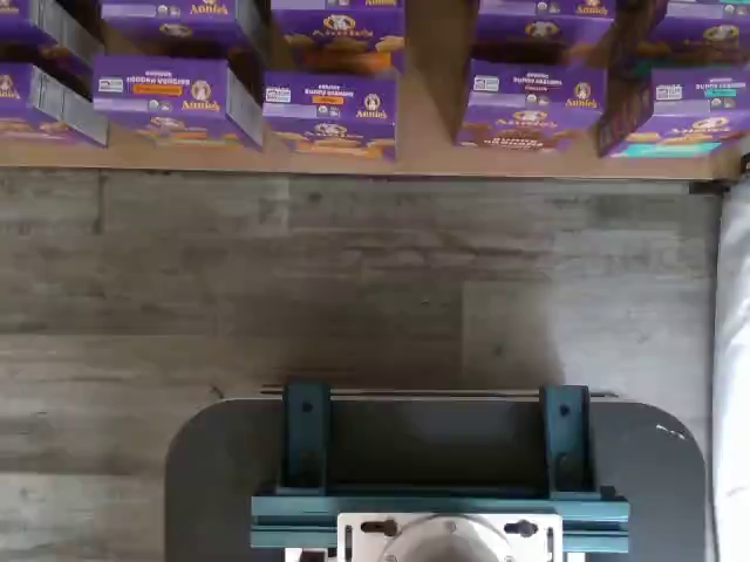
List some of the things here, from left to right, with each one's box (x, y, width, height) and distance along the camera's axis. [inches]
purple snack box: [0, 63, 108, 83]; 29.3 in
purple snack box: [0, 0, 103, 92]; 30.8 in
purple snack box: [94, 56, 170, 93]; 28.4 in
purple snack box: [264, 71, 133, 88]; 28.4 in
purple snack box: [271, 0, 134, 75]; 31.0 in
purple snack box: [457, 60, 150, 91]; 28.3 in
purple snack box: [475, 0, 140, 61]; 29.2 in
purple snack box: [598, 68, 152, 90]; 28.0 in
purple snack box: [638, 0, 112, 63]; 29.3 in

